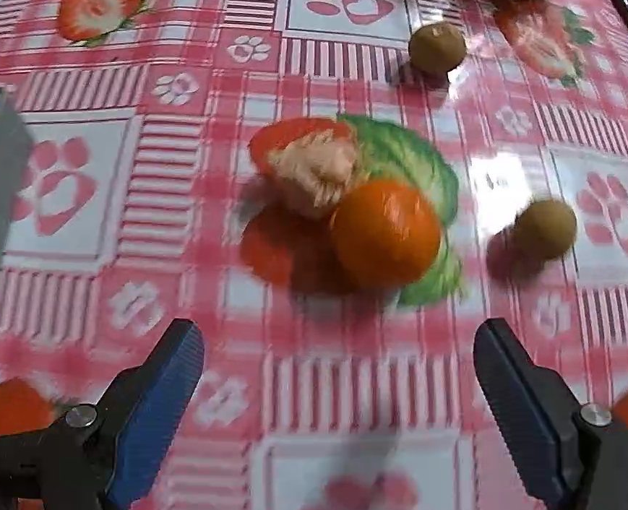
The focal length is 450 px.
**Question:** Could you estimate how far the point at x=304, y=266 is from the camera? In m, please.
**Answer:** About 0.153m

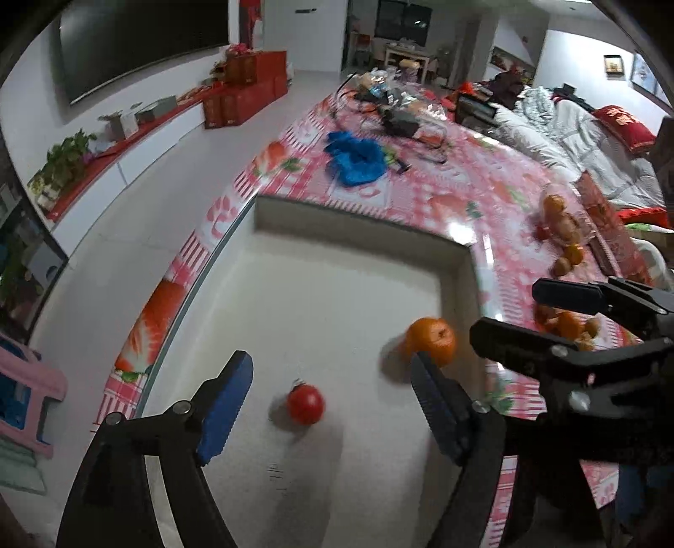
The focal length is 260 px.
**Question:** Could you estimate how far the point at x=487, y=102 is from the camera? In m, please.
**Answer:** About 0.704m

